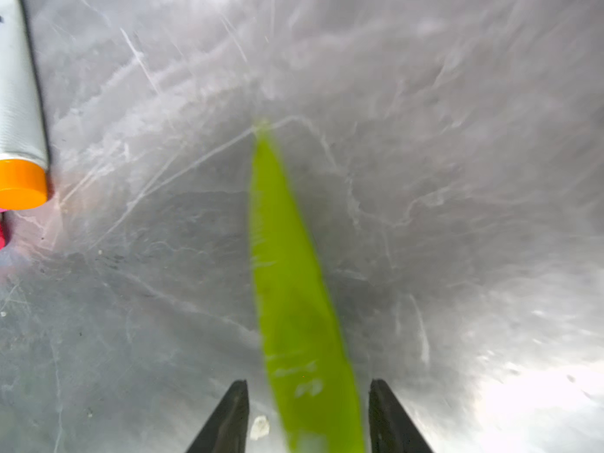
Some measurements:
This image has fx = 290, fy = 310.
Q: What distance is the toothpaste tube at (x=12, y=153) from the robot's fingertips?
1) 5.7 inches
2) 8.7 inches
3) 13.3 inches
4) 20.3 inches
A: 2) 8.7 inches
